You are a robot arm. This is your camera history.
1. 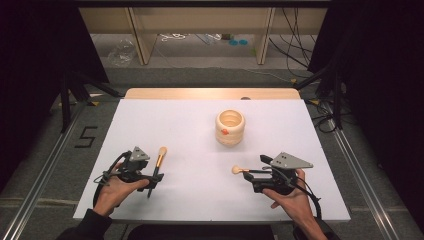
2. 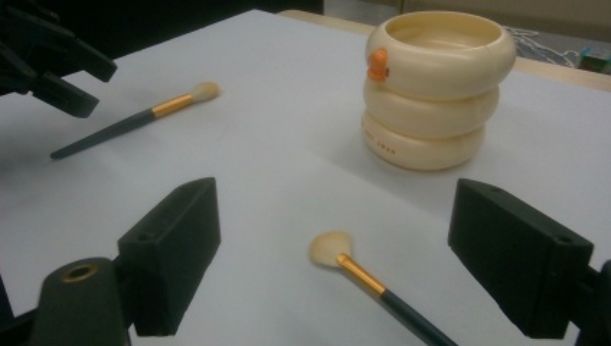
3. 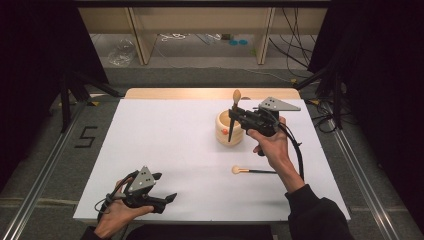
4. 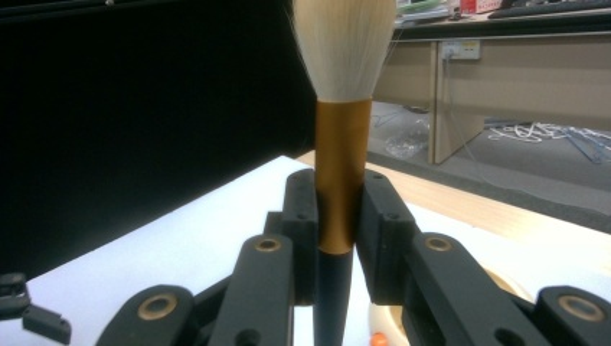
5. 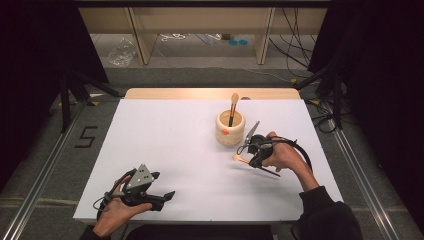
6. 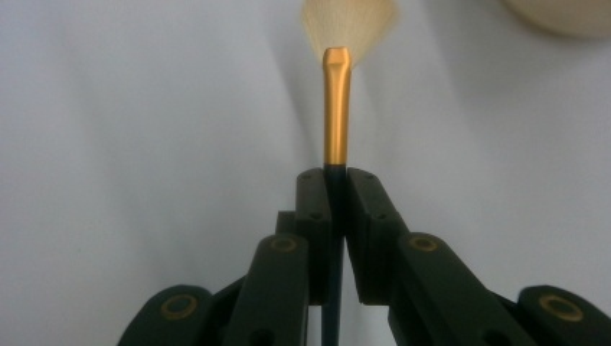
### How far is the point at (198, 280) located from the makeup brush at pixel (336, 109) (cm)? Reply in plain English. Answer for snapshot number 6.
Close to 10.4 centimetres.

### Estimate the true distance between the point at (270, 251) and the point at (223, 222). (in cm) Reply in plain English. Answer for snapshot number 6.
About 8.0 centimetres, straight-line.

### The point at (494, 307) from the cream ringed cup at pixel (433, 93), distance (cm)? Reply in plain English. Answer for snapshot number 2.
Estimated: 13.6 centimetres.

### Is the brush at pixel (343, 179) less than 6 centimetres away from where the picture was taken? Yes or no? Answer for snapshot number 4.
no

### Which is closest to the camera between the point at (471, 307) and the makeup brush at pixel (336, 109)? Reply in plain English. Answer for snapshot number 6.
The point at (471, 307) is the nearer one.

